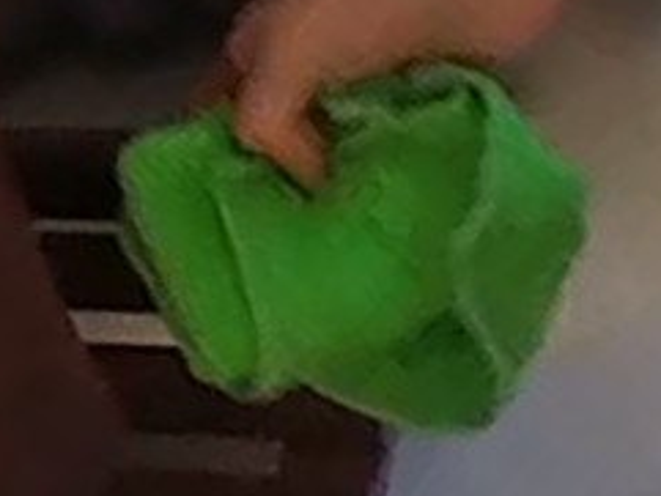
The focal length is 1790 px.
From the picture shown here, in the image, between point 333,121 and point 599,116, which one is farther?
point 599,116

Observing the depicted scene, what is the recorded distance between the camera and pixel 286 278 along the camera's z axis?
19.00 inches

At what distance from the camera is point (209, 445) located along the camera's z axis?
2.224 feet

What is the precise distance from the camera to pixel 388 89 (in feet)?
1.684

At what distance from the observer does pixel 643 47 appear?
84.5 cm

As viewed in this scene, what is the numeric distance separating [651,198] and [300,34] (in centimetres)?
39.2

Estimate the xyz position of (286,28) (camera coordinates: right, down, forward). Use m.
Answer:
(-0.012, -0.060, 0.486)

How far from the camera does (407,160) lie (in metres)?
0.504

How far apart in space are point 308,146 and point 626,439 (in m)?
0.370

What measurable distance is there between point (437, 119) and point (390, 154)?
0.055 ft

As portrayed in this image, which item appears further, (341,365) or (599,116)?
(599,116)

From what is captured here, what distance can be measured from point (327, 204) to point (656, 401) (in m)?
0.369

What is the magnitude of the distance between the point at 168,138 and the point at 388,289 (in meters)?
0.074

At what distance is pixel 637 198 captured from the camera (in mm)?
841

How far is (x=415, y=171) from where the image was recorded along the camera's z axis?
1.650ft

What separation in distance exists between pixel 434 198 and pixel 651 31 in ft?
1.233

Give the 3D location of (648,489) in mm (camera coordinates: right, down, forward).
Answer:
(143, 108, 814)

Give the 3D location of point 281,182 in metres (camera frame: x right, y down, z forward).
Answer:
(-0.014, -0.019, 0.504)

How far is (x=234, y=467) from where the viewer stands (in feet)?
2.210

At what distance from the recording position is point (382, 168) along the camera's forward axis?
504 mm
